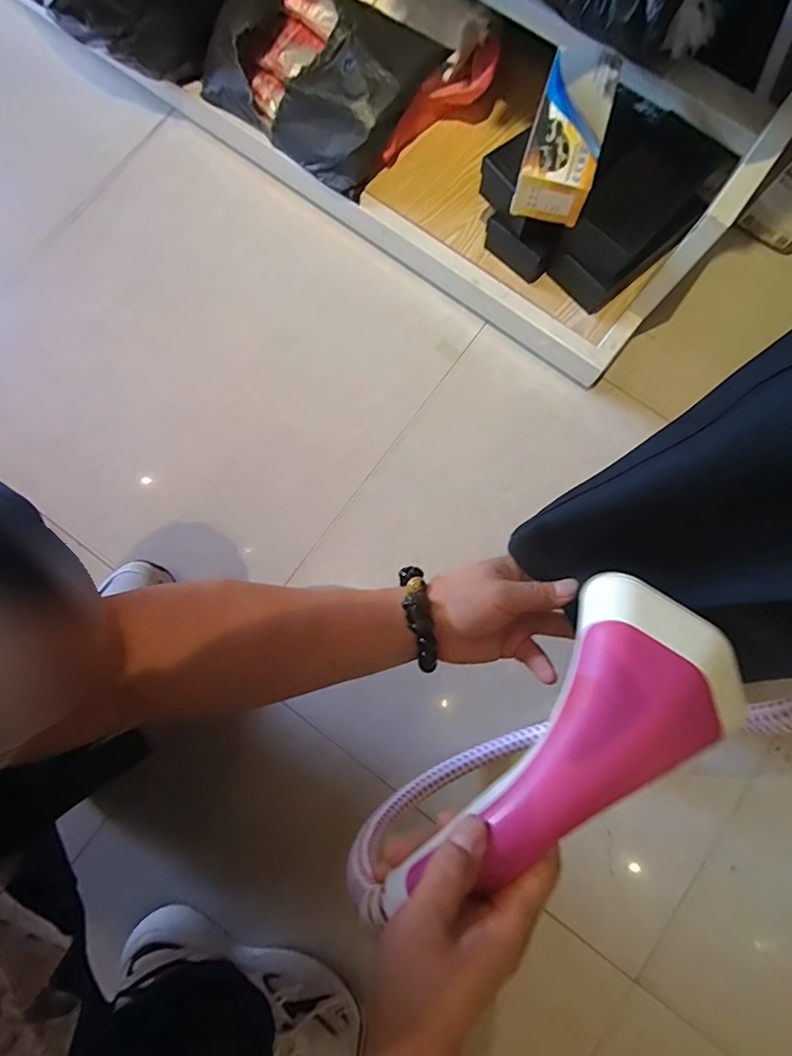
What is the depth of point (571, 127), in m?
0.50
